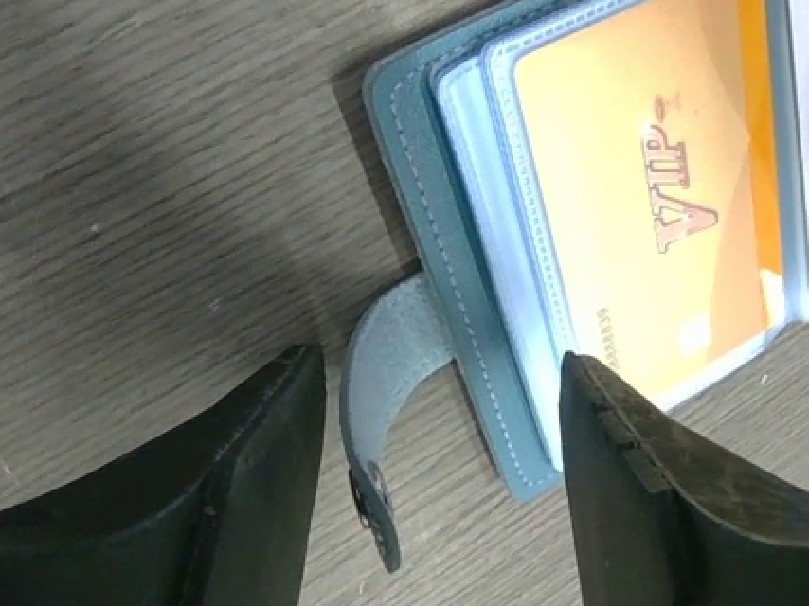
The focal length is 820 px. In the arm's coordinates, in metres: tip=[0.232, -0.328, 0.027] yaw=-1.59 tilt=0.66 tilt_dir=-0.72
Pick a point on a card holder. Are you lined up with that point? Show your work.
Card holder: pixel (684, 139)
Where the gripper would land if lowered straight down: (415, 346)
Gap right in the picture ≈ 0.053 m
Gap up in the picture ≈ 0.037 m
Picture right, in the arm's axes = (cos(yaw), sin(yaw)) = (cos(-1.59), sin(-1.59)) = (-0.019, -1.000)
Picture up, in the arm's axes = (-sin(yaw), cos(yaw)) = (1.000, -0.019)
Move = gap right × picture right + gap up × picture up = 0.053 × (-0.019, -1.000) + 0.037 × (1.000, -0.019) = (0.036, -0.054) m
New position = tip + move = (0.232, -0.328) + (0.036, -0.054) = (0.268, -0.382) m
Length of the move = √(0.036² + (-0.054)²) = 0.065 m
Lined up (within 0.02 m)? 0.065 ≥ 0.02, so no
